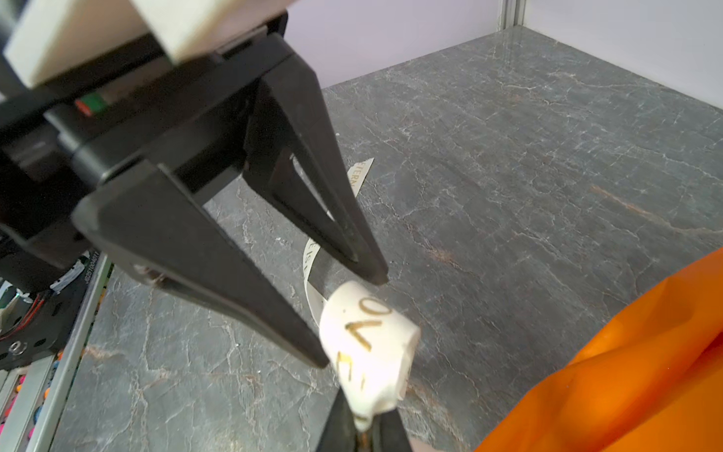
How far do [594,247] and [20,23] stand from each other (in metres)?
0.35

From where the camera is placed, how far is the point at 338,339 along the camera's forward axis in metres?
0.08

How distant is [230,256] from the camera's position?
0.09 metres

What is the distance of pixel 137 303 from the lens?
13.42 inches

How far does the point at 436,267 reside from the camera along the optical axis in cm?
30.1

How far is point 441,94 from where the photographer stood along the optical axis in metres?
0.50

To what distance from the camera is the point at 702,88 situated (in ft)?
1.29

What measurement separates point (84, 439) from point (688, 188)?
1.798ft

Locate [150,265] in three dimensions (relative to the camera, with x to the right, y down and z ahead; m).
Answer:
(-0.054, 0.009, 0.085)

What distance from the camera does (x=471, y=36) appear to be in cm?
64.5

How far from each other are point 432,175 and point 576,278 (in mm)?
174

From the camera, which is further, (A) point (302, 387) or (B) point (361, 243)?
(A) point (302, 387)

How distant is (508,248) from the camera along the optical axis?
0.30m

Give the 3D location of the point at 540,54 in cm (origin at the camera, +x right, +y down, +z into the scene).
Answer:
(28.9, -26.0, 52.7)

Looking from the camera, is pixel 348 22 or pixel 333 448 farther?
pixel 348 22

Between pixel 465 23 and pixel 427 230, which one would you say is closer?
pixel 427 230

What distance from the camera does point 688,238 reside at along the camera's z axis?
27.4 cm

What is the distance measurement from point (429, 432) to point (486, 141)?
311 mm

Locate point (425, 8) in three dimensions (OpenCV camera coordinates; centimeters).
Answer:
(11.5, -36.9, 58.4)

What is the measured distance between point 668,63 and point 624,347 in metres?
0.46

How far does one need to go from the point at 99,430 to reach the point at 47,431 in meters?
0.05

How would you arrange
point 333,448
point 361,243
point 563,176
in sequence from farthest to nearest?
1. point 563,176
2. point 361,243
3. point 333,448

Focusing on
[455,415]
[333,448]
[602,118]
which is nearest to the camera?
[333,448]
